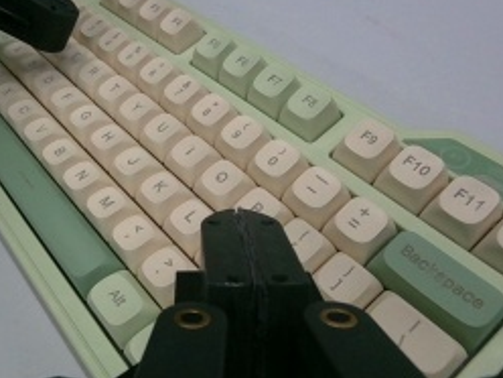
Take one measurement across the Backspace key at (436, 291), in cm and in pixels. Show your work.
Real size ≈ 1.8 cm
Endpoints: (421, 311), (459, 264)
Size in the image = √((459 − 421)² + (311 − 264)²) = 60 px
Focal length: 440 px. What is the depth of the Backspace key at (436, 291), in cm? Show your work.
Distance = focal length × real size ÷ size in the image = 440 × 1.8 ÷ 60 = 13.2 cm
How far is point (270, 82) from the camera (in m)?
0.178
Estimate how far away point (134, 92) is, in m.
0.198
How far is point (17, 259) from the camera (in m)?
0.174
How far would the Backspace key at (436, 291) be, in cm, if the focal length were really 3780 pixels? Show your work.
Distance = focal length × real size ÷ size in the image = 3780 × 1.8 ÷ 60 = 113.4 cm
